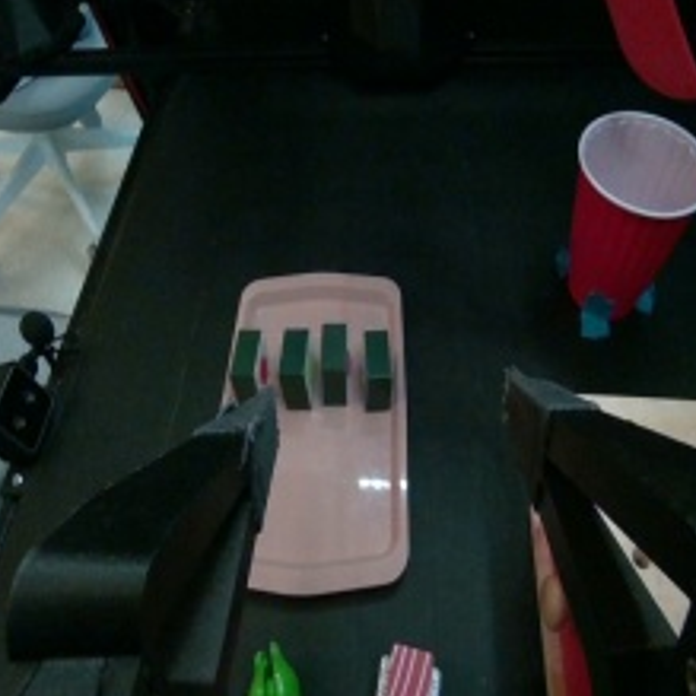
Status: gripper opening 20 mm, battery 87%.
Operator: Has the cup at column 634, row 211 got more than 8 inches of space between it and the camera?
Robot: yes
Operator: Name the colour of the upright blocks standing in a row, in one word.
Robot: Green
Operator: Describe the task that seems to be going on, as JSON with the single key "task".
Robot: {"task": "arranging blocks in a row on a tray"}
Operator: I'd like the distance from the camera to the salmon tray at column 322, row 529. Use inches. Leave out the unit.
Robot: 14.4
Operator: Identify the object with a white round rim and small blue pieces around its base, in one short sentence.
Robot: It is a red cup.
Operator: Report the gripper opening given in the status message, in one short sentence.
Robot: The gripper opening is 20 mm.
